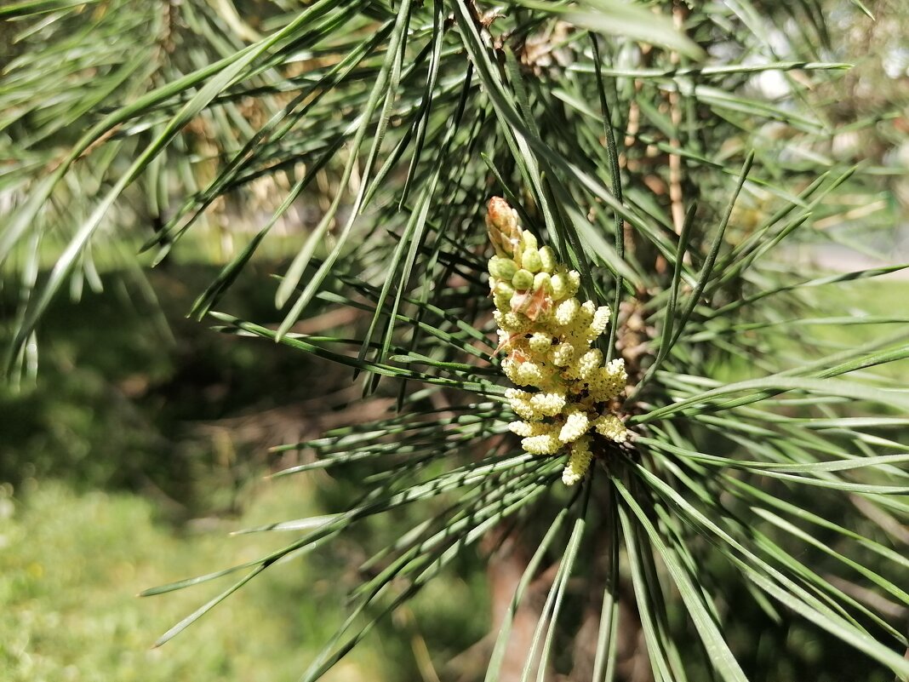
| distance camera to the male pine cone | 12.8cm |
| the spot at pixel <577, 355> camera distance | 13.0cm |
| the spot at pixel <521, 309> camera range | 12.1cm |
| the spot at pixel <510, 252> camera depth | 12.4cm |
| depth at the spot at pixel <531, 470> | 14.1cm |
